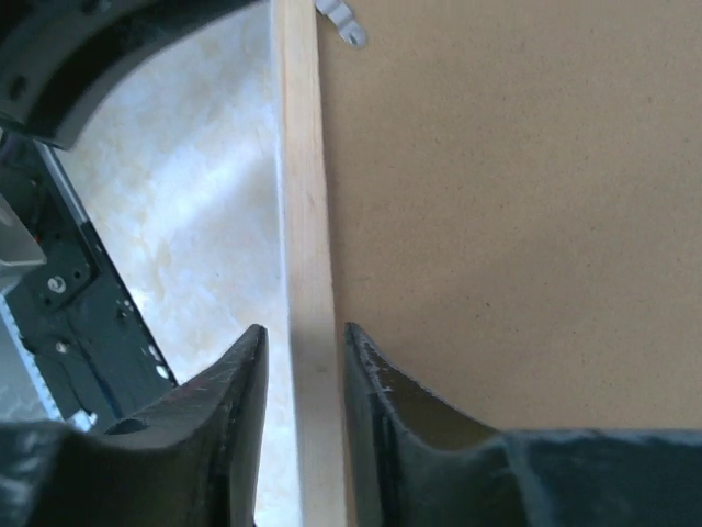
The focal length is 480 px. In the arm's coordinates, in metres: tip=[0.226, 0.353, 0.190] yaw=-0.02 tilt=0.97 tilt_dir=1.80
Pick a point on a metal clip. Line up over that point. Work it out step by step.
Metal clip: pixel (346, 26)
Spot straight below the gripper: (318, 329)
Error right in the image ≈ 0.002 m
Error up in the image ≈ 0.119 m
Image right, in the arm's axes = (cos(yaw), sin(yaw)) = (cos(-0.02), sin(-0.02)) = (1.000, -0.020)
Image up, in the arm's axes = (-sin(yaw), cos(yaw)) = (0.020, 1.000)
Move = error right * image right + error up * image up = 0.002 * (1.000, -0.020) + 0.119 * (0.020, 1.000) = (0.004, 0.119) m
Goal = tip + move = (0.226, 0.353) + (0.004, 0.119) = (0.230, 0.472) m
Distance to move = sqrt(0.004^2 + 0.119^2) = 0.119 m
Lined up already (within 0.02 m)? 0.119 >= 0.02, so no
